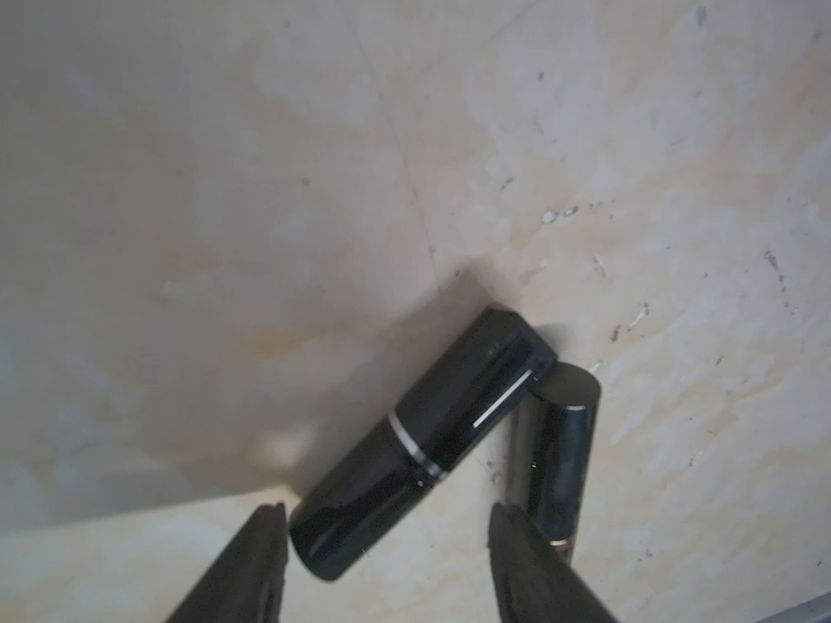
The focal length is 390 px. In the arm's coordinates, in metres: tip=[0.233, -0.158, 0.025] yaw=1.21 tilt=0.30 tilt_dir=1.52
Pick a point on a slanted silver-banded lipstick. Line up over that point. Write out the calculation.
Slanted silver-banded lipstick: at (428, 439)
Where the gripper would land: (377, 516)
Gap right in the picture ≈ 0.012 m
Gap up in the picture ≈ 0.019 m
Picture right, in the arm's axes = (cos(yaw), sin(yaw)) = (cos(1.21), sin(1.21)) = (0.353, 0.936)
Picture up, in the arm's axes = (-sin(yaw), cos(yaw)) = (-0.936, 0.353)
Move = gap right * picture right + gap up * picture up = 0.012 * (0.353, 0.936) + 0.019 * (-0.936, 0.353) = (-0.014, 0.018) m
Target = tip + move = (0.233, -0.158) + (-0.014, 0.018) = (0.219, -0.140) m
Distance to move = sqrt((-0.014)^2 + 0.018^2) = 0.023 m
Lined up to begin with (within 0.02 m)? 0.023 >= 0.02, so no
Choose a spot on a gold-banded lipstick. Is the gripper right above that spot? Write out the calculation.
Gold-banded lipstick: at (557, 456)
Where the gripper would land: (377, 516)
Gap right in the picture ≈ 0.049 m
Gap up in the picture ≈ 0.005 m
Picture right, in the arm's axes = (cos(yaw), sin(yaw)) = (cos(1.21), sin(1.21)) = (0.353, 0.936)
Picture up, in the arm's axes = (-sin(yaw), cos(yaw)) = (-0.936, 0.353)
Move = gap right * picture right + gap up * picture up = 0.049 * (0.353, 0.936) + 0.005 * (-0.936, 0.353) = (0.013, 0.048) m
Target = tip + move = (0.233, -0.158) + (0.013, 0.048) = (0.246, -0.110) m
Distance to move = sqrt(0.013^2 + 0.048^2) = 0.050 m
Lined up (within 0.02 m)? 0.050 >= 0.02, so no
